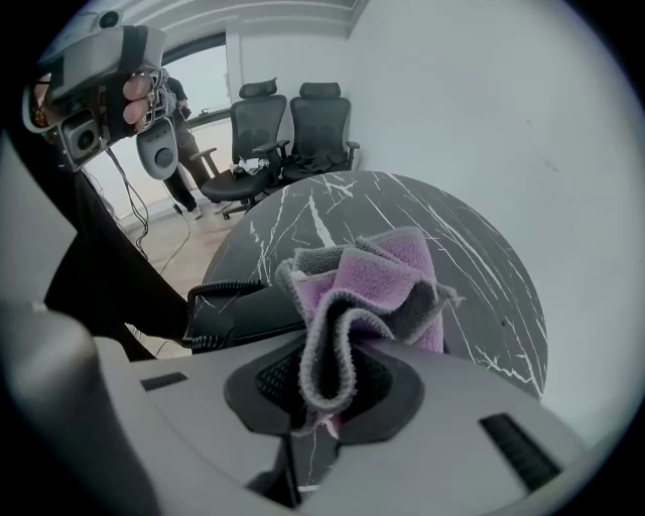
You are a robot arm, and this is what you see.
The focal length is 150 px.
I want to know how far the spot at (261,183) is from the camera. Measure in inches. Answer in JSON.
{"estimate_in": 39}
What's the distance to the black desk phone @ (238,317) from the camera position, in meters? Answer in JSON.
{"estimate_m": 0.15}
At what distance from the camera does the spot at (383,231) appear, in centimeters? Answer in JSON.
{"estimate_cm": 29}
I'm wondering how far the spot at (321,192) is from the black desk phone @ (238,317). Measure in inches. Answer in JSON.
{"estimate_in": 13}
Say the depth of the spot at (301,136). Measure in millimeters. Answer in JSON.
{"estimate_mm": 1185}
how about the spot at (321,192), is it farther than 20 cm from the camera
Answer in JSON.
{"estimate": true}
